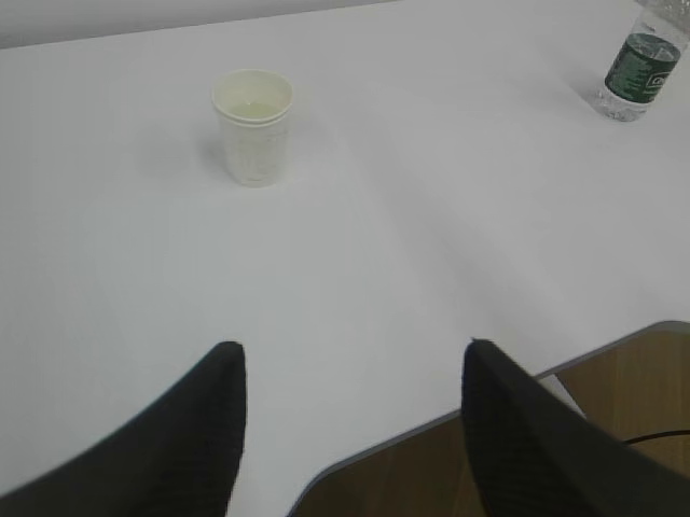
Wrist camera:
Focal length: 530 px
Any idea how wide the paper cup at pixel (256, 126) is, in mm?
58 mm

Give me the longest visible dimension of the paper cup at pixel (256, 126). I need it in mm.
105 mm

